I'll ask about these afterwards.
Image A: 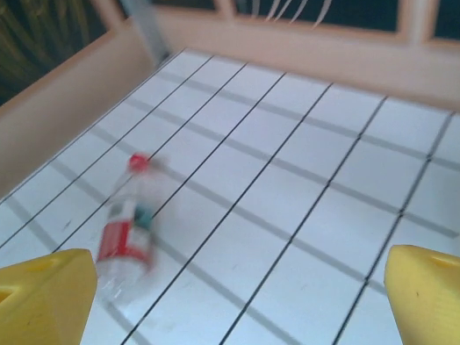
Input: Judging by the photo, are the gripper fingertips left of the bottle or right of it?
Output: Right
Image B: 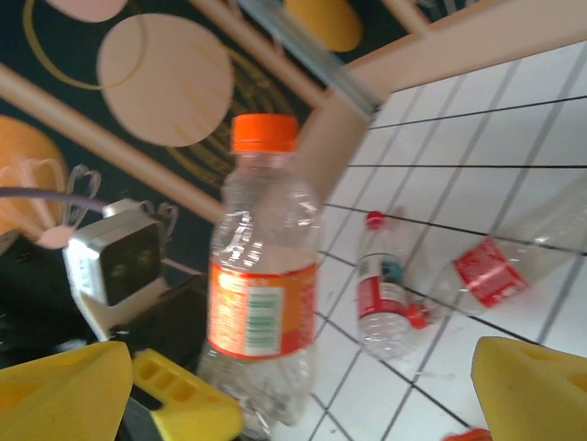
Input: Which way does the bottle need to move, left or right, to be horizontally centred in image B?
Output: Left
